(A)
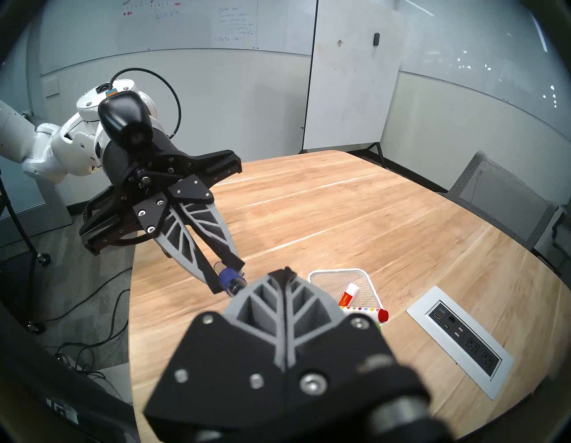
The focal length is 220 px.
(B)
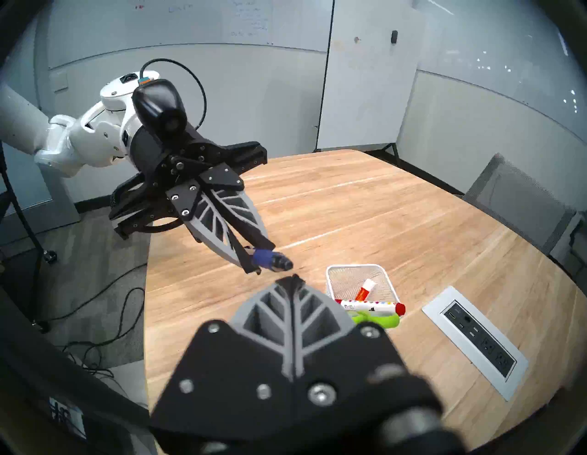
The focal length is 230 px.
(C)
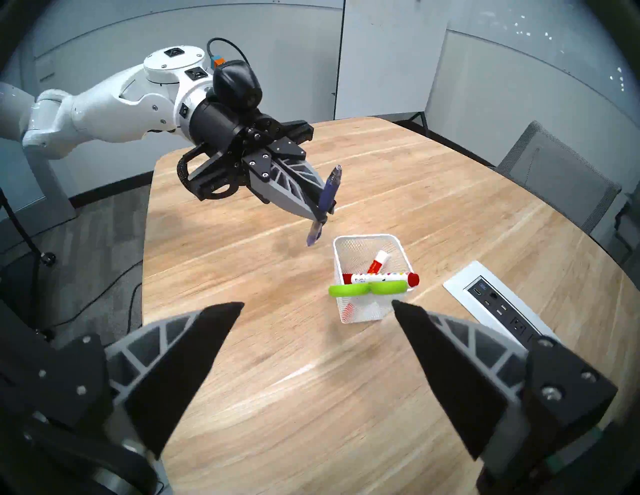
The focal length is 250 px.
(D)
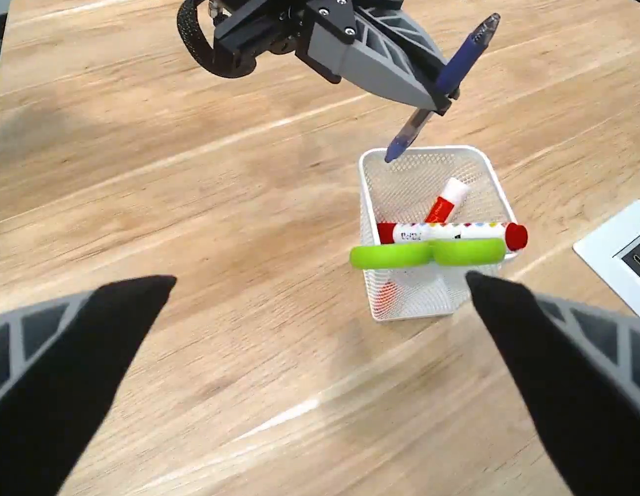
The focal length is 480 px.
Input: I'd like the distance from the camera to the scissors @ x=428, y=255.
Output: approximately 0.23m
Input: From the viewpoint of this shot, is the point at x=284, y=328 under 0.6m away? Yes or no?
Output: yes
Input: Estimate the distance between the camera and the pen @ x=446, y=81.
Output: approximately 0.24m
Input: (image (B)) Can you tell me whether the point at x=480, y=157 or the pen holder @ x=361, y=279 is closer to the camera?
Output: the pen holder @ x=361, y=279
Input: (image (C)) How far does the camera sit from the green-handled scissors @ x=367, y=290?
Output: approximately 0.23m
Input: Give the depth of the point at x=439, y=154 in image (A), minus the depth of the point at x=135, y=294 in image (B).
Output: 1.02m
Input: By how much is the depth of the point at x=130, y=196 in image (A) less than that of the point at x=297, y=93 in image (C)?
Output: 1.84m
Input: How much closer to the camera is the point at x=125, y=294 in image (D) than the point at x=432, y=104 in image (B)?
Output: 2.13m
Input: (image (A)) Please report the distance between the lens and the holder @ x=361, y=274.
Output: approximately 0.33m
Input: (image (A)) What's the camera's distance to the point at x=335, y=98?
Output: approximately 2.06m
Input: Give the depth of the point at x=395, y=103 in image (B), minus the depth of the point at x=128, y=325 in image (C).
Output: 1.29m
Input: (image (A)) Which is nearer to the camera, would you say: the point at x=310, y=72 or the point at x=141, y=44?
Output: the point at x=141, y=44
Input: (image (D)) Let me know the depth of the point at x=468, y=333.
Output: approximately 0.39m
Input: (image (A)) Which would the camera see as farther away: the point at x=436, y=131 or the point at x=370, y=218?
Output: the point at x=436, y=131
